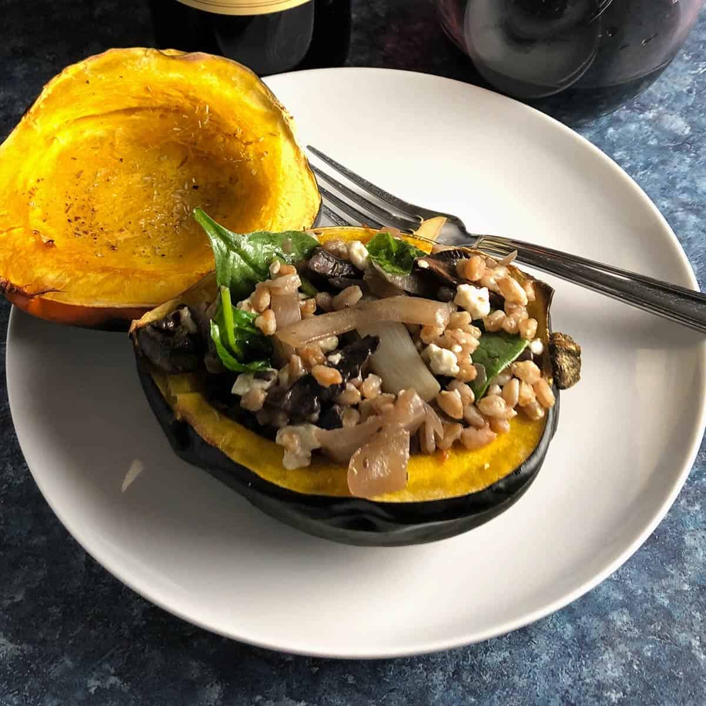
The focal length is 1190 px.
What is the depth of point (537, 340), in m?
0.414
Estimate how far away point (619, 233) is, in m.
0.493
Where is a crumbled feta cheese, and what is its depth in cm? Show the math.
Location: (297, 445)
Edges: (290, 470), (303, 424)
Size in pixels = √((303 − 290)² + (470 − 424)²) = 48 px
Real size ≈ 1.5 cm
Distance = focal length × real size / size in pixels = 1190 × 1.5 / 48 = 37.2 cm
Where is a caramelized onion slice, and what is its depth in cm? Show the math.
Location: (366, 316)
Edges: (276, 335), (451, 306)
Size in pixels = √((451 − 276)² + (335 − 306)²) = 177 px
Real size ≈ 5.9 cm
Distance = focal length × real size / size in pixels = 1190 × 5.9 / 177 = 39.7 cm
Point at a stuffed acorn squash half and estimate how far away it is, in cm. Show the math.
Location: (360, 379)
Edges: (134, 343), (558, 407)
Size in pixels = √((558 − 134)² + (407 − 343)²) = 429 px
Real size ≈ 14.2 cm
Distance = focal length × real size / size in pixels = 1190 × 14.2 / 429 = 39.4 cm
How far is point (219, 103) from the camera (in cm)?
47.1
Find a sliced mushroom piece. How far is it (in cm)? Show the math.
Location: (172, 342)
Edges: (137, 328), (202, 355)
Size in pixels = √((202 − 137)² + (355 − 328)²) = 70 px
Real size ≈ 2.4 cm
Distance = focal length × real size / size in pixels = 1190 × 2.4 / 70 = 40.8 cm
